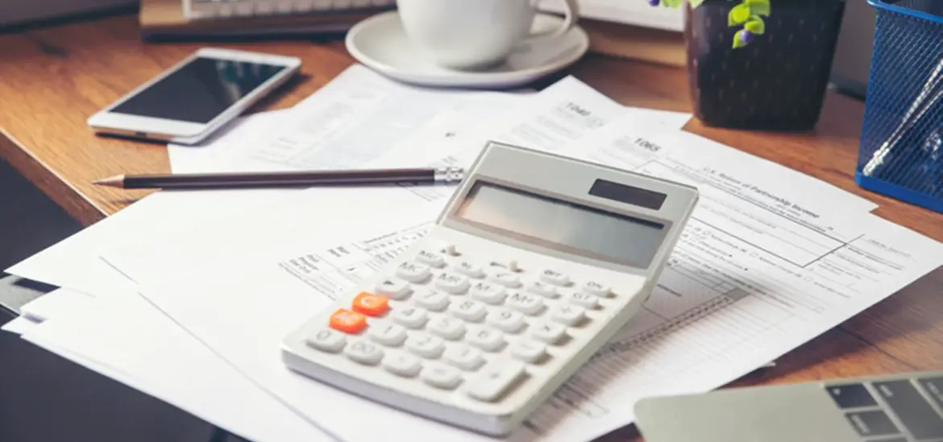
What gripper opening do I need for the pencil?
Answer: 6 millimetres
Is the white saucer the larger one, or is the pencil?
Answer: The pencil
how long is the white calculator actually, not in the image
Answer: 170 millimetres
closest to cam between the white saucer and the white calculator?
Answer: The white calculator
